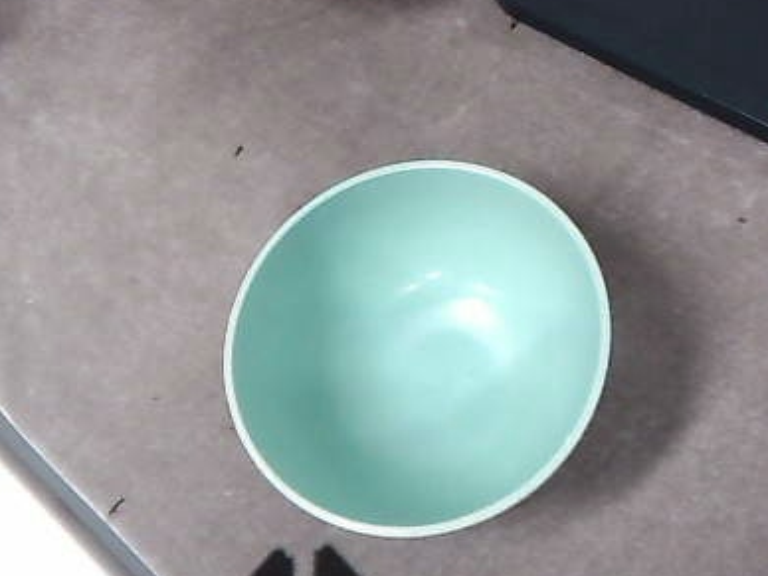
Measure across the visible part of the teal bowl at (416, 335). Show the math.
True size: about 12.1 cm
Edges: (226, 348), (608, 348)
Apparent size = 608 - 226 = 382 px
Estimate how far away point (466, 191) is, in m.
0.287
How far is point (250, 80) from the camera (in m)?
0.390
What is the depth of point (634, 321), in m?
0.303
